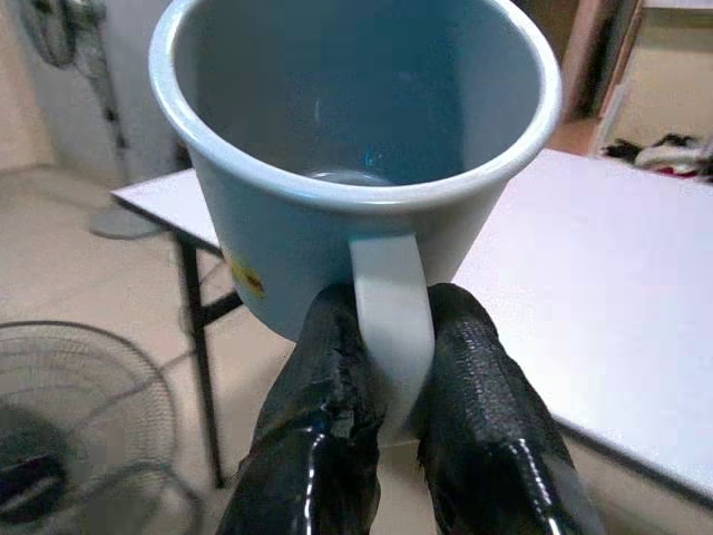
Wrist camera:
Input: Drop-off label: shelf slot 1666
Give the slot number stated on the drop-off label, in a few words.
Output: Slot 1666
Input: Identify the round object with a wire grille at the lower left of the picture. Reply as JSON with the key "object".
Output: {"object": "fan"}
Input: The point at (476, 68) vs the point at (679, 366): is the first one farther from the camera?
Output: no
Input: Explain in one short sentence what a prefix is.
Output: A prefix is a group of letters added to the start of a word to change its meaning.
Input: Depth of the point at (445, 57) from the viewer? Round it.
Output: 5 in
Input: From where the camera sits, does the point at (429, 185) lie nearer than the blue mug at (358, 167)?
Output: yes
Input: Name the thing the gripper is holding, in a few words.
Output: A mug, by its handle
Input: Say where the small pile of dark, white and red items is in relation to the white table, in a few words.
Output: At the table's far end
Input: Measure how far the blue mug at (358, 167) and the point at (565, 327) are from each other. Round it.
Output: 12 in
